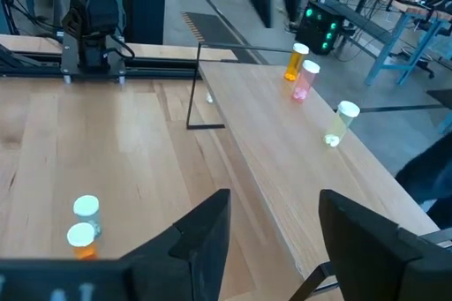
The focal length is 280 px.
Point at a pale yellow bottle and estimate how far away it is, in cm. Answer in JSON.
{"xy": [348, 111], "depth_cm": 36.5}
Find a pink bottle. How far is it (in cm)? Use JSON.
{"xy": [311, 67], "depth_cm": 43.9}
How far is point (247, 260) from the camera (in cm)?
40.2
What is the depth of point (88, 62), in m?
0.612
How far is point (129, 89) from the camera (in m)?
0.641
